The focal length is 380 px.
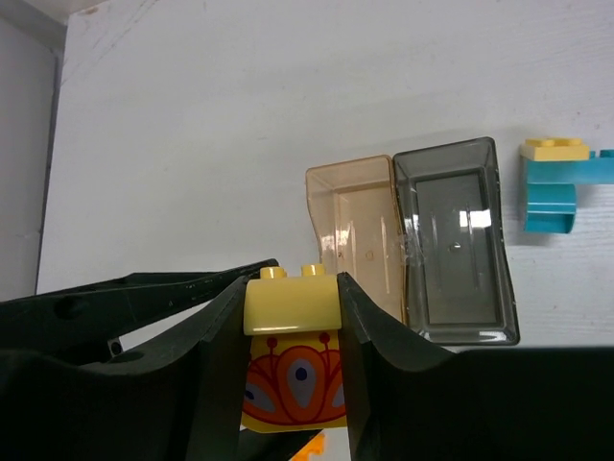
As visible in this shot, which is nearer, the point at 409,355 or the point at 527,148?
the point at 409,355

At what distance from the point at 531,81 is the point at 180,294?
1.193ft

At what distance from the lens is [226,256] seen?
45.2 centimetres

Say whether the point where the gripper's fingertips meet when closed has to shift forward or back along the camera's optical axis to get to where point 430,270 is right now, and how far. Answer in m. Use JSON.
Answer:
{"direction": "forward", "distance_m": 0.211}

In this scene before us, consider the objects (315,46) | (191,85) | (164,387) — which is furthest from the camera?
(191,85)

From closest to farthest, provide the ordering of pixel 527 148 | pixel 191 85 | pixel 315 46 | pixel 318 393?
pixel 318 393
pixel 527 148
pixel 315 46
pixel 191 85

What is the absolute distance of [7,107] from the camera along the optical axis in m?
0.637

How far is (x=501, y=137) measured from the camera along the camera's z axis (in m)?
0.350

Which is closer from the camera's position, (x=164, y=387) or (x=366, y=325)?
(x=164, y=387)

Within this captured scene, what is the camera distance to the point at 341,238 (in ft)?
1.306

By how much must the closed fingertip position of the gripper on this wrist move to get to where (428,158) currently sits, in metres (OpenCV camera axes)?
(0.109, -0.084, 0.181)

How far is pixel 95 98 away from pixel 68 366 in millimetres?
662

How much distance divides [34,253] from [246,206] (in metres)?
0.473

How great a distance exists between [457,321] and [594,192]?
15.8cm

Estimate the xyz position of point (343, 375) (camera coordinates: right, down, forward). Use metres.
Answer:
(0.011, 0.043, 0.116)

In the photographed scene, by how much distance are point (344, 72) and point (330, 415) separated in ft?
1.231

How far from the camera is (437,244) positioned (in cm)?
36.0

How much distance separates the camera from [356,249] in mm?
391

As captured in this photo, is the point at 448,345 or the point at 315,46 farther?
the point at 315,46

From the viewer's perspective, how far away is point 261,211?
44.1 cm

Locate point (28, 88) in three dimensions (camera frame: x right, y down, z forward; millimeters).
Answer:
(-504, -259, 673)

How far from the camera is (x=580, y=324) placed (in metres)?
0.309

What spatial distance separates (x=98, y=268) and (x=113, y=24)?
0.381 metres

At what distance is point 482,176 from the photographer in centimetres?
35.2

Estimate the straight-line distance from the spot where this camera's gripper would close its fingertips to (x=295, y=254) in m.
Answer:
0.268

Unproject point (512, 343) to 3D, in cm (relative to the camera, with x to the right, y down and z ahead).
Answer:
(17.5, 9.4, 32.3)

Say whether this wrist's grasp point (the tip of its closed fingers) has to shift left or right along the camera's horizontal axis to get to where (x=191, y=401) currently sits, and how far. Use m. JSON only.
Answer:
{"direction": "left", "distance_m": 0.017}
